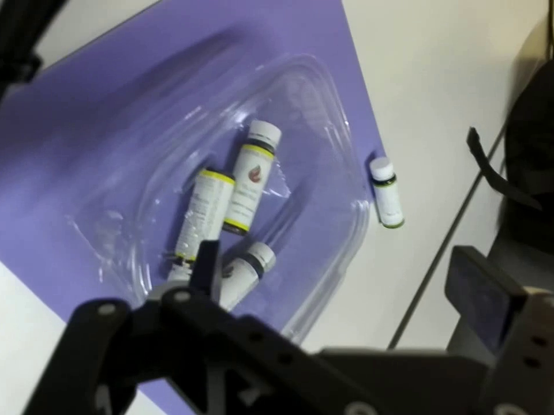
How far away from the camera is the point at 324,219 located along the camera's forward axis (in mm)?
396

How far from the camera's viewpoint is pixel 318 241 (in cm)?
39.4

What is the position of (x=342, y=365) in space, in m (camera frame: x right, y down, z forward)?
(0.014, 0.035, 0.093)

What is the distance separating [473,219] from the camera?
0.706 meters

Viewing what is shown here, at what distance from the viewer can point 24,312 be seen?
0.704ft

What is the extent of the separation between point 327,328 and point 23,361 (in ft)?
0.924

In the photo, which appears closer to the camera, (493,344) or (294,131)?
(493,344)

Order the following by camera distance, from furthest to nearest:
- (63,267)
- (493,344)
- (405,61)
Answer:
(405,61) → (63,267) → (493,344)

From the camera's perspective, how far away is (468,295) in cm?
14.8

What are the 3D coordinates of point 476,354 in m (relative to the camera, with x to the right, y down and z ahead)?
(0.315, 0.234, 0.685)

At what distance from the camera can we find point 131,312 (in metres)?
0.109

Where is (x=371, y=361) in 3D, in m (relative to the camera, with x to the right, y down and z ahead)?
(0.021, 0.034, 0.095)

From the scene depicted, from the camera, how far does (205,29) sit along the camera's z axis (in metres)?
0.277

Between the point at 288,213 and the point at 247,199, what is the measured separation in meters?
0.078

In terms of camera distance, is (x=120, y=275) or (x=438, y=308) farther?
(x=438, y=308)

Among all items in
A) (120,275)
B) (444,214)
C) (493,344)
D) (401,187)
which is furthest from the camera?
(444,214)

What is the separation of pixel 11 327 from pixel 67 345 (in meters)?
0.152

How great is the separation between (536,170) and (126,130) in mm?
727

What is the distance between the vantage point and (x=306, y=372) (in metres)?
0.081

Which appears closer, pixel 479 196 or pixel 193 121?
pixel 193 121

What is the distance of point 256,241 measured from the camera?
1.087 feet

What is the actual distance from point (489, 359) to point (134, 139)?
2.151 feet

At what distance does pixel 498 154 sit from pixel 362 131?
0.446 meters
